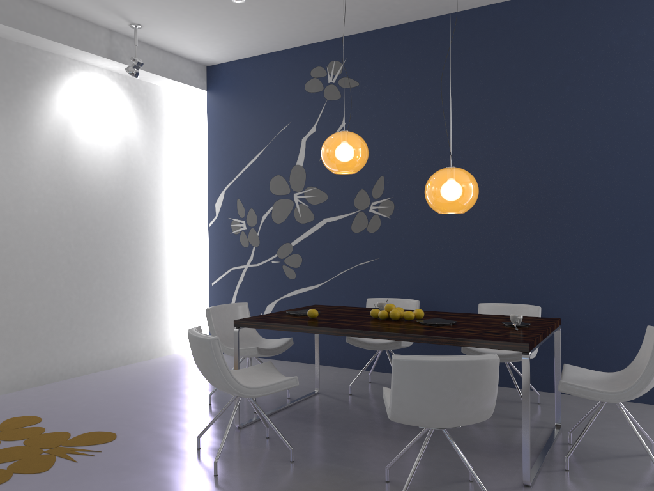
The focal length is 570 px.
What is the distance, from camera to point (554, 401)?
185 inches

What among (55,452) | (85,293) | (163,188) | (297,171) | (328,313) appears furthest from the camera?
(163,188)

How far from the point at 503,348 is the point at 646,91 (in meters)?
2.82

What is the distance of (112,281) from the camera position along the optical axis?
609 centimetres

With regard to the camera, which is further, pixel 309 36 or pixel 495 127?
pixel 309 36

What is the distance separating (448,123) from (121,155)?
11.5 feet

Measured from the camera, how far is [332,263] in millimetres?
6067

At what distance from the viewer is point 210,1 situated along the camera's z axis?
16.6 feet

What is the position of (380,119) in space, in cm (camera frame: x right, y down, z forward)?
(54, -128, 577)

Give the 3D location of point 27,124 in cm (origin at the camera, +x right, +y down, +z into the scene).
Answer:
(-280, -113, 528)

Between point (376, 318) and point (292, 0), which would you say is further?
point (292, 0)

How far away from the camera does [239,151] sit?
670cm

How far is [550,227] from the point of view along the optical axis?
495 cm

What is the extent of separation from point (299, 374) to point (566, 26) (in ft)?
13.3

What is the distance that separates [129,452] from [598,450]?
299 centimetres

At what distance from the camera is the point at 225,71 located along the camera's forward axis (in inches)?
267

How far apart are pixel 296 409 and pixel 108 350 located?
2.58 metres

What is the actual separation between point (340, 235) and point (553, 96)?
8.01 ft

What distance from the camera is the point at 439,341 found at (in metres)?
3.30

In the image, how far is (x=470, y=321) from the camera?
392 cm

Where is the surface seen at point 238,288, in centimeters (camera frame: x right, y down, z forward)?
(-105, 50, 672)

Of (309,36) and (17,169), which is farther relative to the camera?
(309,36)

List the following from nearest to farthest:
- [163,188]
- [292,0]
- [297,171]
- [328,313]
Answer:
[328,313] < [292,0] < [297,171] < [163,188]
